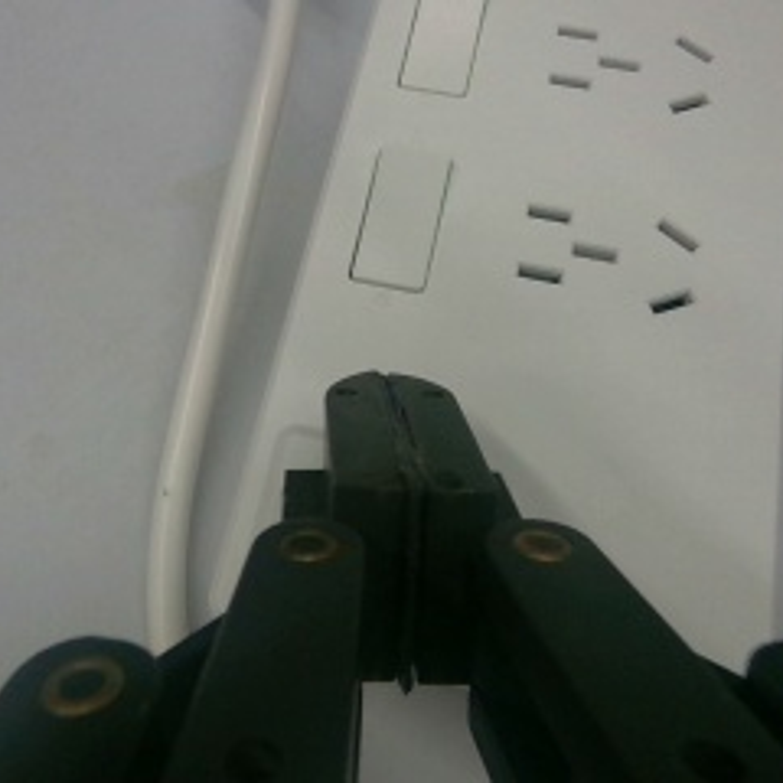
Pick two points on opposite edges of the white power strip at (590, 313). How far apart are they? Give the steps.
True span ≈ 8.5 cm
Edges: (299, 282), (782, 335)
Span in the image = √((782 - 299)² + (335 - 282)²) = 486 px
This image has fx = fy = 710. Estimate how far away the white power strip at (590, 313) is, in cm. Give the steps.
Distance from the camera = focal length × true span / span in the image = 710 × 8.5 / 486 = 12.4 cm
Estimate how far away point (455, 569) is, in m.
0.076
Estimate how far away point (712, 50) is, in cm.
13.9
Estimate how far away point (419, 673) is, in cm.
7.8
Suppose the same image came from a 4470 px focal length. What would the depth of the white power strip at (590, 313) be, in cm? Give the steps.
Distance from the camera = focal length × true span / span in the image = 4470 × 8.5 / 486 = 78.2 cm
